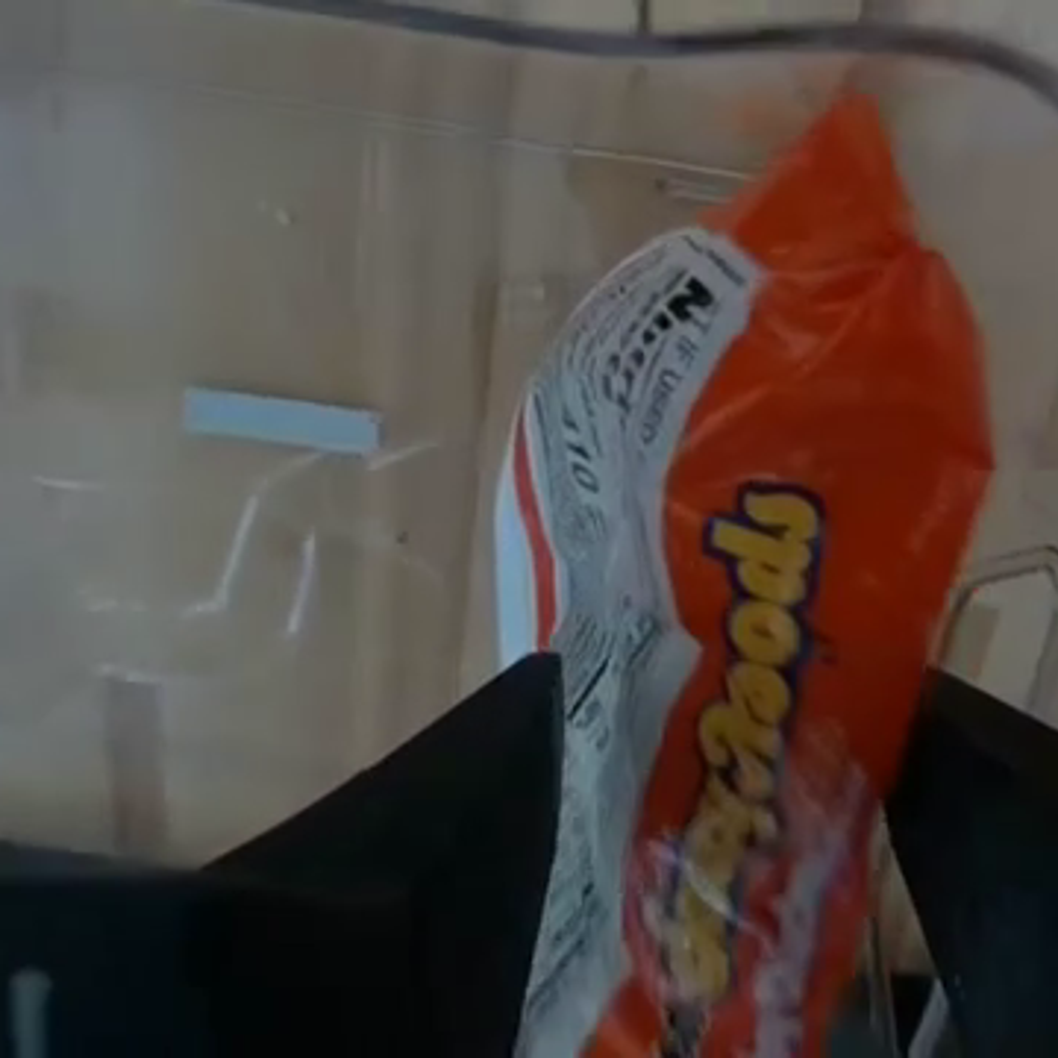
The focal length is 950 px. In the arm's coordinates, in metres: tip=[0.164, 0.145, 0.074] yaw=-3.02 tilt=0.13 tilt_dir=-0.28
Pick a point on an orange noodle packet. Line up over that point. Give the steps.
Orange noodle packet: pixel (730, 615)
Going straight down, the gripper lands at: (737, 703)
Error right in the picture ≈ -0.001 m
Error up in the picture ≈ 0.017 m
Picture right, in the arm's axes = (cos(yaw), sin(yaw)) = (cos(-3.02), sin(-3.02)) = (-0.993, -0.121)
Picture up, in the arm's axes = (-sin(yaw), cos(yaw)) = (0.121, -0.993)
Move = error right × picture right + error up × picture up = -0.001 × (-0.993, -0.121) + 0.017 × (0.121, -0.993) = (0.003, -0.017) m
Goal = tip + move = (0.164, 0.145) + (0.003, -0.017) = (0.167, 0.128) m
Distance to move = √(0.003² + (-0.017)²) = 0.017 m
Lined up already (within 0.02 m)? 0.017 < 0.02, so yes
